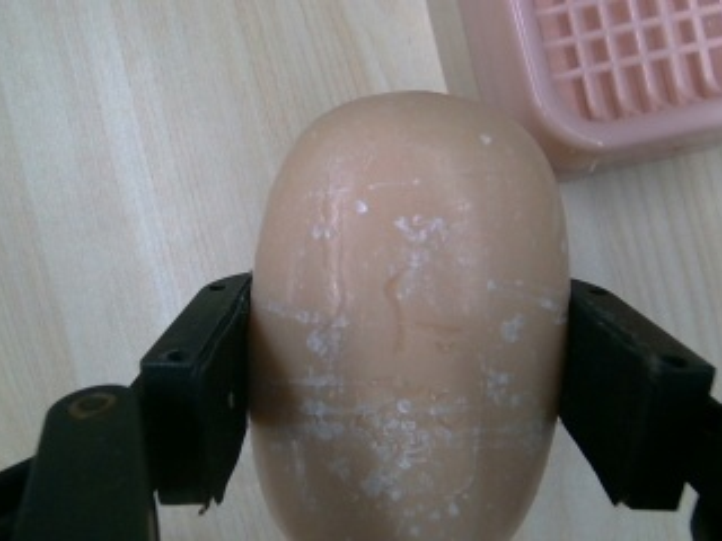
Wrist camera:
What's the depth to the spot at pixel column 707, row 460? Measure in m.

around 0.066 m

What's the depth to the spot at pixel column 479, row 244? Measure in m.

around 0.074 m

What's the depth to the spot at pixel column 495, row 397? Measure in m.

around 0.075 m

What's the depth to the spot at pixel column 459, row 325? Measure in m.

around 0.073 m

